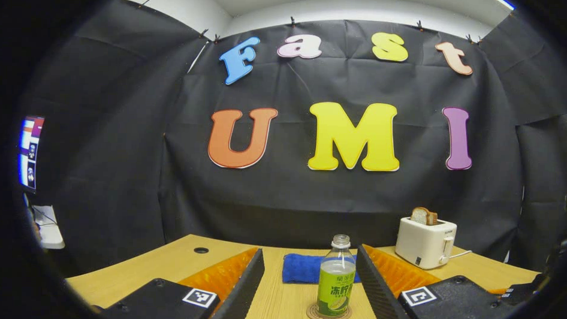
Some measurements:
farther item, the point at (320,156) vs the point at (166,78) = The point at (166,78)
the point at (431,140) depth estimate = 56.9 cm
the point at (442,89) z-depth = 57.7 cm
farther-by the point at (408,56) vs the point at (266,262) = 15.2 cm
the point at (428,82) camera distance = 60.1 cm
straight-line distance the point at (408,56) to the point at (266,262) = 114.3 cm
